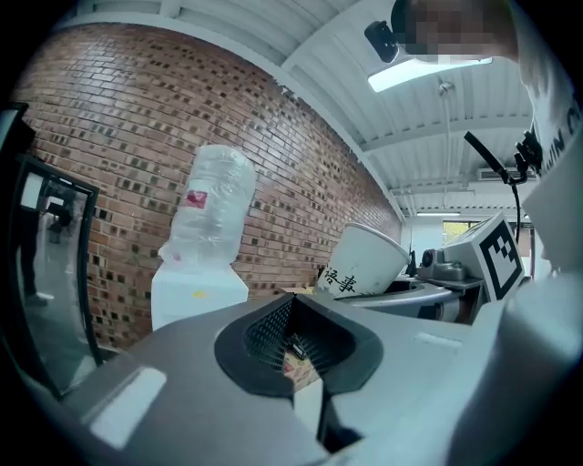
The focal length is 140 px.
1. What's the camera depth reading for point (368, 291)? Use a full sentence.
Looking through the camera, point (368, 291) is about 0.095 m away.
2. Which is nearer to the camera, would you say: point (394, 232) or point (357, 152)? Use a full sentence.
Looking at point (394, 232) and point (357, 152), what sits nearer the lens is point (357, 152).
3. How far away does point (193, 200) sit from the point where this was shot? Use a full sentence.
Point (193, 200) sits 0.356 m from the camera.
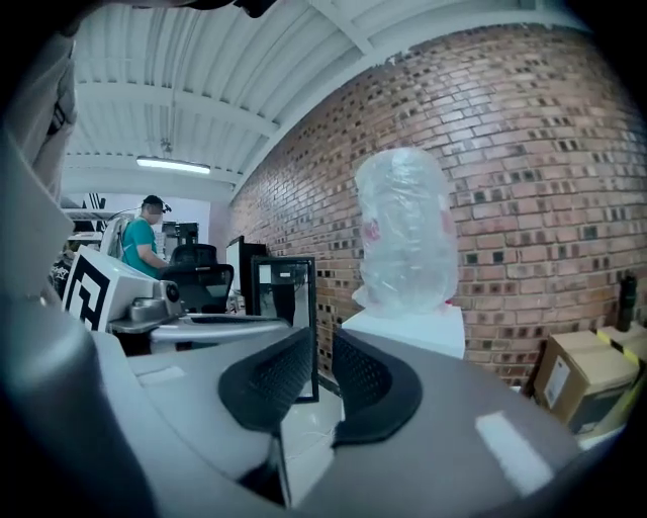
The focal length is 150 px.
4. What's the camera depth reading for point (208, 219)? Use a full sentence.
Looking through the camera, point (208, 219) is about 2.928 m away.
5. Which is nearer to the camera, would you say: point (295, 265) or point (388, 211)? Use a full sentence.
Looking at point (295, 265) and point (388, 211), what sits nearer the lens is point (388, 211).
6. How far away does point (215, 159) sit from the point where this was shot? Use a full sentence.
Point (215, 159) sits 2.062 m from the camera.
